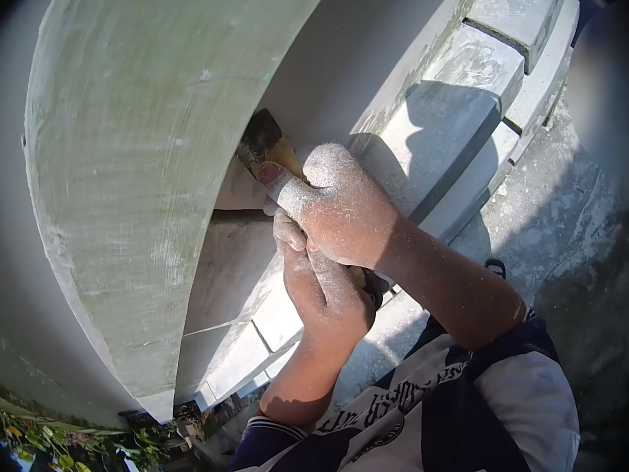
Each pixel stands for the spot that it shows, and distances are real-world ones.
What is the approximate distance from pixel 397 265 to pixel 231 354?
22.26 inches

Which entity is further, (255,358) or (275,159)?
(255,358)

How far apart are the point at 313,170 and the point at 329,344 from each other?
14.1 cm

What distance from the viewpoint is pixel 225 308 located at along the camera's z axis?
36.0 centimetres

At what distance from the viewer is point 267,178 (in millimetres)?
163

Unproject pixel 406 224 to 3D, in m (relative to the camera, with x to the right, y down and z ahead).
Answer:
(0.066, -0.008, 0.166)

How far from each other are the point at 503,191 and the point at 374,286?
1128 mm

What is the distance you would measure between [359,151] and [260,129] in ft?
0.431

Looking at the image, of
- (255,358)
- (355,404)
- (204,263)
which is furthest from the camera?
(255,358)

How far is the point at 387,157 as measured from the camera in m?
0.250

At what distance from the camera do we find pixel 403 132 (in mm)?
236

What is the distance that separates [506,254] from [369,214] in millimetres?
1179

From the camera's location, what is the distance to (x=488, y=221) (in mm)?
951

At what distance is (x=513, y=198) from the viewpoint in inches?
33.59

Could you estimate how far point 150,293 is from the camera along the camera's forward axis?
0.337ft

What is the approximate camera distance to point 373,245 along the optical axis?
0.150m

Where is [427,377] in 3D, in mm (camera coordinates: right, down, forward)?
(191, 236, 323)

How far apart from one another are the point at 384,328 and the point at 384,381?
1.095m

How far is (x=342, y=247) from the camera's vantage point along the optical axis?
147 mm

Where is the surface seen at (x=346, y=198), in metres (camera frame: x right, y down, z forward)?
(0.019, -0.022, 0.142)

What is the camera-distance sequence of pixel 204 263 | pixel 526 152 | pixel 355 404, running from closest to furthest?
pixel 204 263 → pixel 355 404 → pixel 526 152

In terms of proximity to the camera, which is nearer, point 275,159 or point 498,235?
point 275,159

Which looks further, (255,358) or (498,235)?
(498,235)
